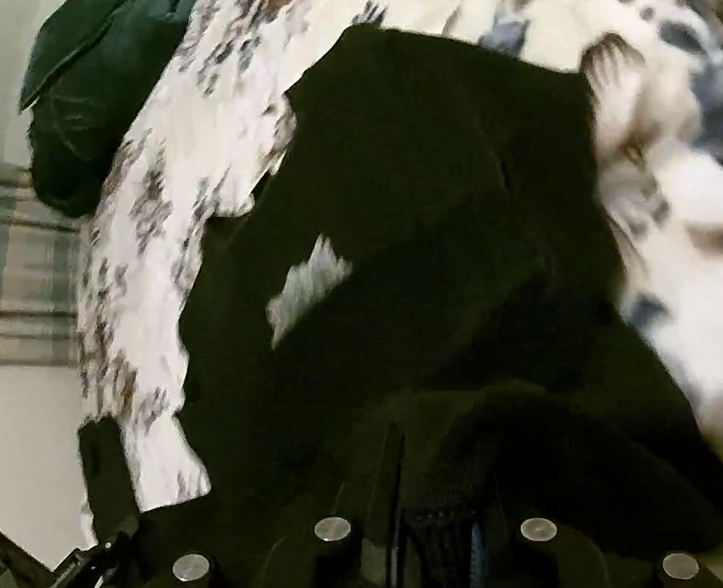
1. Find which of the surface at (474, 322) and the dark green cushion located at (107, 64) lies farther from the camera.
The dark green cushion located at (107, 64)
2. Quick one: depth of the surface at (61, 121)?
94.6 centimeters
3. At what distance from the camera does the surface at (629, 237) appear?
20.0 centimeters
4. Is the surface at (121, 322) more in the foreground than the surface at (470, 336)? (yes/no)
No
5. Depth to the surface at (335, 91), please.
35.5 centimeters
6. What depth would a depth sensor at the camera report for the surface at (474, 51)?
26.2 centimeters
